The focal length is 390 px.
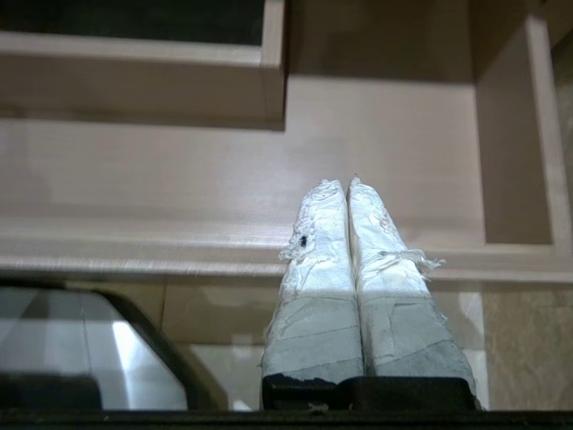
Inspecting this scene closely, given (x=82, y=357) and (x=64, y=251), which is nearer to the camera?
(x=64, y=251)

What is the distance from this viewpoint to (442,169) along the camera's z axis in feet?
1.508

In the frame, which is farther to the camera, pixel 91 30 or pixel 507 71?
pixel 91 30

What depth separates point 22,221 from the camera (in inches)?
17.72

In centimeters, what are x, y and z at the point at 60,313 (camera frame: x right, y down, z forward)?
(-24.5, 10.7, 43.0)

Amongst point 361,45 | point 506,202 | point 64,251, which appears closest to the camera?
point 64,251

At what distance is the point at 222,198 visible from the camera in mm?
453

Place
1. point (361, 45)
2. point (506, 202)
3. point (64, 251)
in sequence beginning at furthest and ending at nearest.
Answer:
point (361, 45) → point (506, 202) → point (64, 251)

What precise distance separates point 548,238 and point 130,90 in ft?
1.435

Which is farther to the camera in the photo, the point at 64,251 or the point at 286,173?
the point at 286,173

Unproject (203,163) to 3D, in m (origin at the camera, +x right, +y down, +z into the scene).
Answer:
(-0.098, -0.061, 0.463)

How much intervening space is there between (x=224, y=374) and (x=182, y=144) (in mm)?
361

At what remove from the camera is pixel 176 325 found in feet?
2.103

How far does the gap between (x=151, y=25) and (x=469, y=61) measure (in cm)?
43.6

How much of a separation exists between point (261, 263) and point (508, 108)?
33.1cm

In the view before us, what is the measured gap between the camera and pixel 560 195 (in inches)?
12.80

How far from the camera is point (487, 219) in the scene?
1.422 feet

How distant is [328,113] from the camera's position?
0.480 metres

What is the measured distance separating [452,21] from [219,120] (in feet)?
1.136

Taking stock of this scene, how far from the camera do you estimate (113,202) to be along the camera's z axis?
0.454 metres

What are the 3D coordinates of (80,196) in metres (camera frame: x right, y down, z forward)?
(-0.236, -0.022, 0.455)

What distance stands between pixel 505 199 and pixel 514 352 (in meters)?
0.303

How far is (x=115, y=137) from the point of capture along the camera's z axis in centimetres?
47.1
